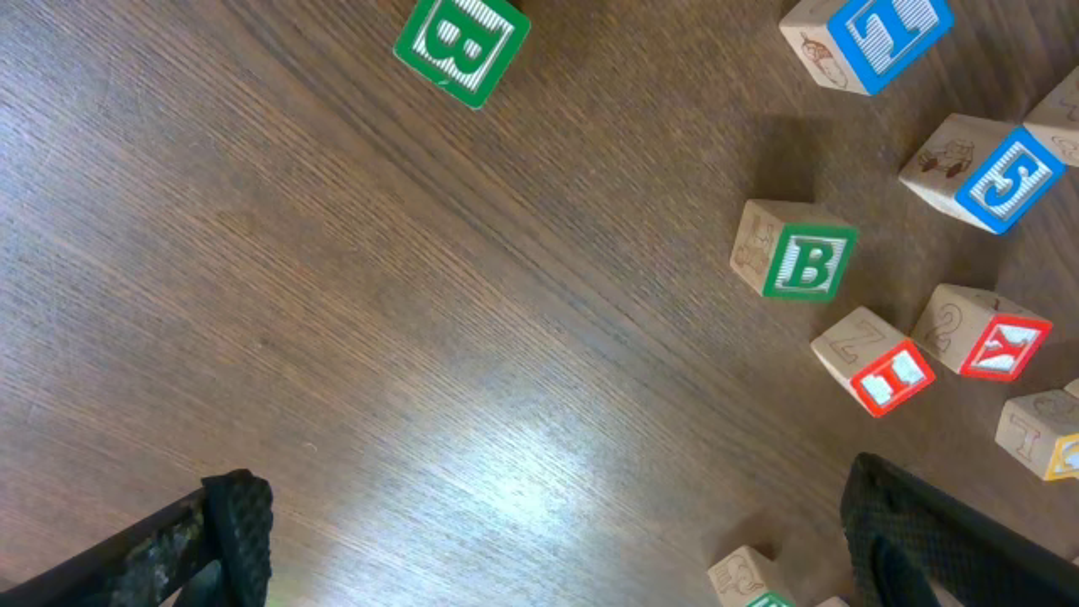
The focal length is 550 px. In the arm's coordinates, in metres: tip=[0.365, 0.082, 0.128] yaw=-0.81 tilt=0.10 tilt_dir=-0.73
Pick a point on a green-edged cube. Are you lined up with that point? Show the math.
Green-edged cube: at (796, 241)
Where the gripper would land: (505, 240)
Offset right in the picture ≈ 0.104 m
Offset up in the picture ≈ 0.008 m
Picture right, in the arm's axes = (cos(yaw), sin(yaw)) = (cos(-0.81), sin(-0.81)) = (0.689, -0.724)
Picture up, in the arm's axes = (-sin(yaw), cos(yaw)) = (0.724, 0.689)
Move = offset right × picture right + offset up × picture up = 0.104 × (0.689, -0.724) + 0.008 × (0.724, 0.689) = (0.077, -0.070) m
Goal = tip + move = (0.365, 0.082) + (0.077, -0.070) = (0.442, 0.012) m
Distance to move = √(0.077² + (-0.070)²) = 0.104 m
Lined up (within 0.02 m)? 0.104 ≥ 0.02, so no
